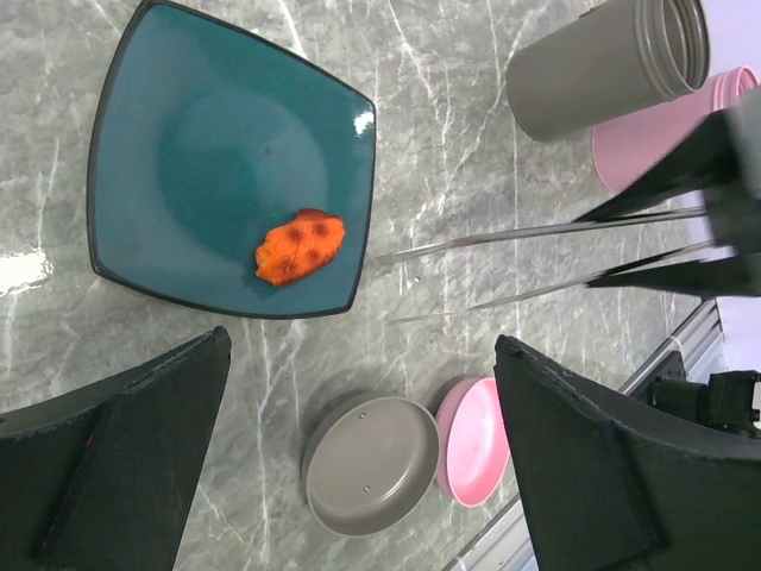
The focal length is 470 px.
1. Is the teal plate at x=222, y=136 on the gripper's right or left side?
Left
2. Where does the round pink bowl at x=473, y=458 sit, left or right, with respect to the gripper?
Right
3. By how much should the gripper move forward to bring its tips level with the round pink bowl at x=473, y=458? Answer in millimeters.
76 mm
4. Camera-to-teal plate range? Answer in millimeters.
302 mm
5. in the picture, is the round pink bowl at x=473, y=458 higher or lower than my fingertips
Lower
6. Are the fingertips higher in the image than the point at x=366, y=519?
Yes
